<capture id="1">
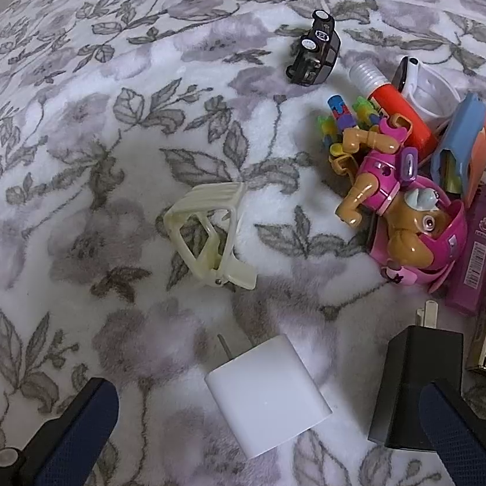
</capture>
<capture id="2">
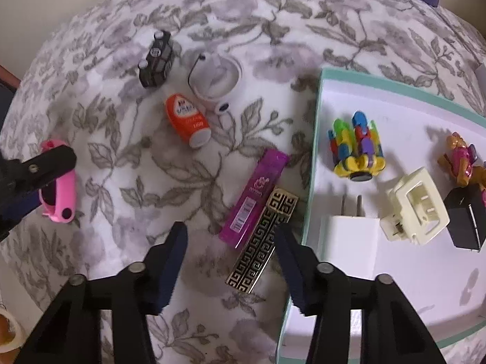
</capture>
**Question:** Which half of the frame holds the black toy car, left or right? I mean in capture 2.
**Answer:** left

